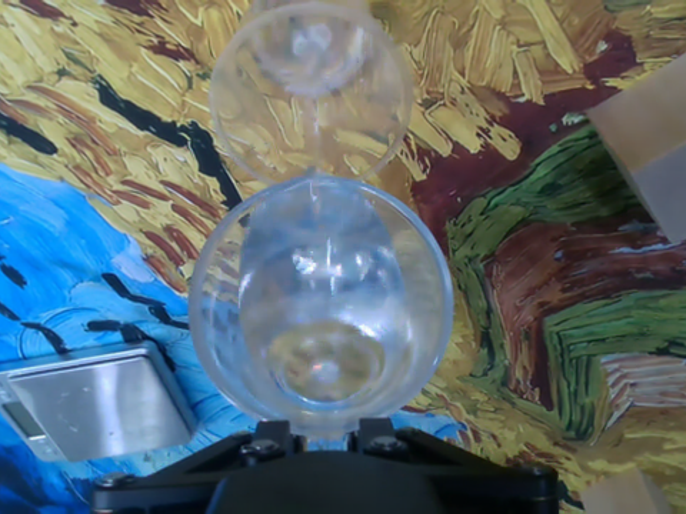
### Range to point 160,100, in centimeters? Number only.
32.7

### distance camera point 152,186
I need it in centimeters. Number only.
35.9

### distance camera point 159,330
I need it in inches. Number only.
17.1

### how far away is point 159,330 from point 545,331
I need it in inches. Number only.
10.5

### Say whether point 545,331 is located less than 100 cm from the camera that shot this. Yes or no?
Yes.

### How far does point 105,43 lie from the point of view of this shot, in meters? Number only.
0.307

